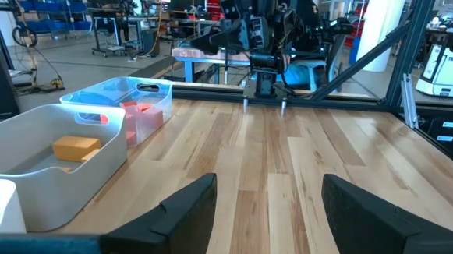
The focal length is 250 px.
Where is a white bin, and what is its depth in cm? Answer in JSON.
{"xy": [56, 191], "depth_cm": 26.8}
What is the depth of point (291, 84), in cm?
71.0
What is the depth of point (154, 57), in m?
4.126
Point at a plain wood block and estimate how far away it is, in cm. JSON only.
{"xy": [72, 147], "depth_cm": 39.1}
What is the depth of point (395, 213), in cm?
7.1
